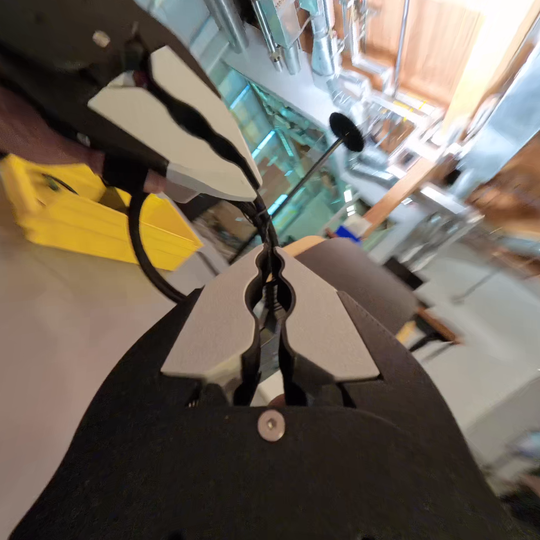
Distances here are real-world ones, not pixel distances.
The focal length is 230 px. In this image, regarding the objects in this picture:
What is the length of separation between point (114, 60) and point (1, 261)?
1.037 feet

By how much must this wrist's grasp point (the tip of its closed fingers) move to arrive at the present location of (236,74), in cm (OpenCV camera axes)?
(-68.9, -406.0, 456.7)

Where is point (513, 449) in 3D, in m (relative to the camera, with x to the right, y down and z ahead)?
(2.252, 1.661, 2.096)

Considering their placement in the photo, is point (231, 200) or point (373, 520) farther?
point (231, 200)

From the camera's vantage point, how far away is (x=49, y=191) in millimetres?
430

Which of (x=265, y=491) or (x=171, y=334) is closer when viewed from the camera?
(x=265, y=491)

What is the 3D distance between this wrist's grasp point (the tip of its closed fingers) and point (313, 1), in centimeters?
353.8

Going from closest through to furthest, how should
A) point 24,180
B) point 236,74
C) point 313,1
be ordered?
point 24,180 < point 313,1 < point 236,74

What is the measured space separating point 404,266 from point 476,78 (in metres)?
1.658

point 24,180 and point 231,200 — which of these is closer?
point 231,200

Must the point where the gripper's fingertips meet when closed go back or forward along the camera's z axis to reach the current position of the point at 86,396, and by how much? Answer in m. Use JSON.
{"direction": "forward", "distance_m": 0.085}

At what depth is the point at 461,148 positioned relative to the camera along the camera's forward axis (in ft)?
7.287

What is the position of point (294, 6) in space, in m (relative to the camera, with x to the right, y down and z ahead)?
(0.301, -3.291, 2.834)

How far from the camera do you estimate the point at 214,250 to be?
0.969 metres

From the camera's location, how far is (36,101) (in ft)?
0.318

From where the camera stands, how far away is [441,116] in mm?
2548

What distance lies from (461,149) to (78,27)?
3068 mm

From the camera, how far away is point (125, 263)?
0.459 metres

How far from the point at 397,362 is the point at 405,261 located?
4849mm

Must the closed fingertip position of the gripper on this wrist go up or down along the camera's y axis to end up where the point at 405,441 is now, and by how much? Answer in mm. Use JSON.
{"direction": "down", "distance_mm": 51}

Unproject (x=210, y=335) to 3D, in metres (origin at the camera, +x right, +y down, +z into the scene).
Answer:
(-0.020, 0.022, 0.075)

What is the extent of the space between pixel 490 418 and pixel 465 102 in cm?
477.9

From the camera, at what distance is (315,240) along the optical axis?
638 millimetres

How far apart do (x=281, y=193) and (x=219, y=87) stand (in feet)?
8.783

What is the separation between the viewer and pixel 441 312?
156.82 inches

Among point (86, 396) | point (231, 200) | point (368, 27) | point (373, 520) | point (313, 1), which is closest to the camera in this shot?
point (373, 520)

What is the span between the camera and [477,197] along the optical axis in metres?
3.199
